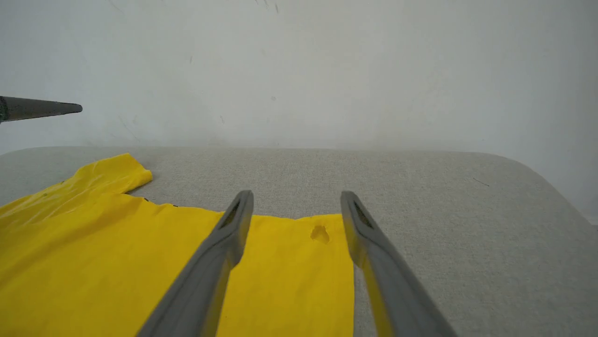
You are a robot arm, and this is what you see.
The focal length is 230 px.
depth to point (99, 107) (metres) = 0.551
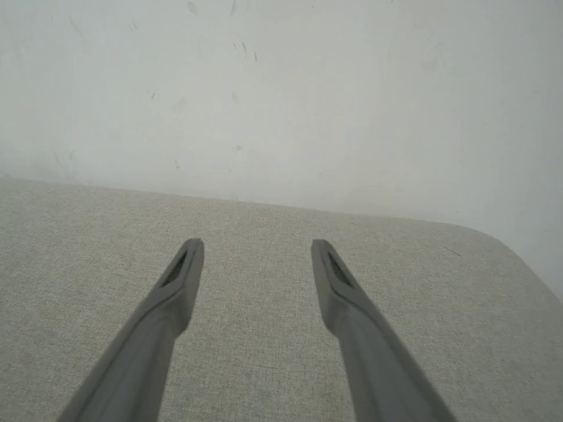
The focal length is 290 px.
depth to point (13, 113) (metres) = 0.526
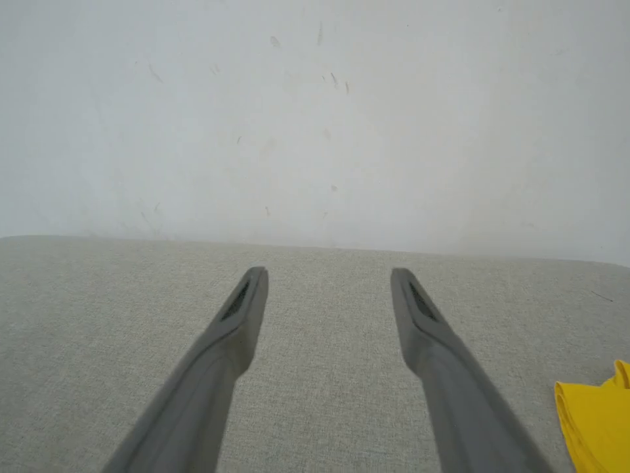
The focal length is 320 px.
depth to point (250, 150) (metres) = 0.542
